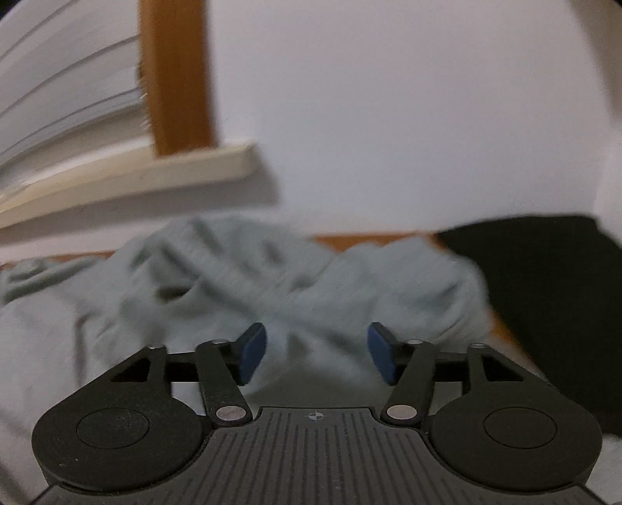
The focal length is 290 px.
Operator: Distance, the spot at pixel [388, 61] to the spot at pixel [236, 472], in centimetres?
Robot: 32.9 cm
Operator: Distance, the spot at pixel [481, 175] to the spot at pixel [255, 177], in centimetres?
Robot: 26.9 cm
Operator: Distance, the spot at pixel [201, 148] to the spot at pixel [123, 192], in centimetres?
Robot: 9.0 cm
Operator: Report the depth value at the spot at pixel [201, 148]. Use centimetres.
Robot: 25.3 cm
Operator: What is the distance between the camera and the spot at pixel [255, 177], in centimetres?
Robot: 28.4 cm
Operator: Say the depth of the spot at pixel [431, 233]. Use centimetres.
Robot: 32.1 cm
